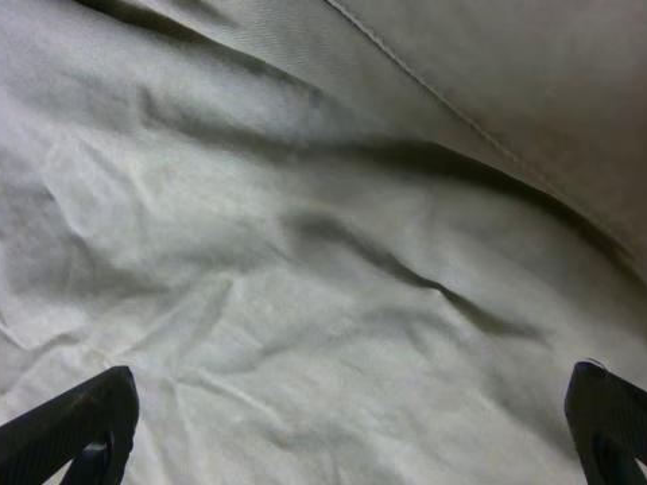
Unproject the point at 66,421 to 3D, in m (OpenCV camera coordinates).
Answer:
(-0.043, 0.030, 0.075)

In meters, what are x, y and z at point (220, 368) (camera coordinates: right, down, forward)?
(-0.039, 0.047, 0.167)

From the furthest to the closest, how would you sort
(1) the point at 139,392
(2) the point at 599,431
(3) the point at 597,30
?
(1) the point at 139,392 → (3) the point at 597,30 → (2) the point at 599,431

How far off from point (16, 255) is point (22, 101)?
0.06 meters

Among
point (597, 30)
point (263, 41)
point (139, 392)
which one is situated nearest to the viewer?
point (597, 30)

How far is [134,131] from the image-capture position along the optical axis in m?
0.16

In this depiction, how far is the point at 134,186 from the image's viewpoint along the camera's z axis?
0.537ft

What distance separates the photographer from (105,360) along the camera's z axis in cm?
17.8

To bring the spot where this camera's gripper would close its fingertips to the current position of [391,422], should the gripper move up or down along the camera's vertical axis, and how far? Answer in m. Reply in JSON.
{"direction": "down", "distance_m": 0.030}

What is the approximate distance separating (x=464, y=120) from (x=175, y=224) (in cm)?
10.6

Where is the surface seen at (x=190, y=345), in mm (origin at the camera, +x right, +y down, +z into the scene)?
(-50, 39, 168)

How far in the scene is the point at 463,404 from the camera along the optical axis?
0.486 feet

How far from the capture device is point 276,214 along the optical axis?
0.15m

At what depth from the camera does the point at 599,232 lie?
13.0 cm

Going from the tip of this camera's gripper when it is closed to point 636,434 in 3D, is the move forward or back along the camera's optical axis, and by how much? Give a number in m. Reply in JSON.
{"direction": "back", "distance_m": 0.025}

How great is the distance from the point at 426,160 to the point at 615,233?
6.2 centimetres

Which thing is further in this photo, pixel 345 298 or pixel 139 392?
pixel 139 392

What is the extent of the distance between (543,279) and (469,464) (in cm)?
7.1

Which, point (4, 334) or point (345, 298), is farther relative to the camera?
point (4, 334)

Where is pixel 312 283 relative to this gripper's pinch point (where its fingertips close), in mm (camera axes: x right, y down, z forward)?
(-9, -20, 59)

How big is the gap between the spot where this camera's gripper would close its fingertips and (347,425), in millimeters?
72

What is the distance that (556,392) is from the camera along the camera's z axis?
141 millimetres

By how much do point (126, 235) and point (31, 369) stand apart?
0.07m

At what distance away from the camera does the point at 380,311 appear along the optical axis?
150 mm

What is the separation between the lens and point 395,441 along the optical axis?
0.511ft

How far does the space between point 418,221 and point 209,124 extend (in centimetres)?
7.9
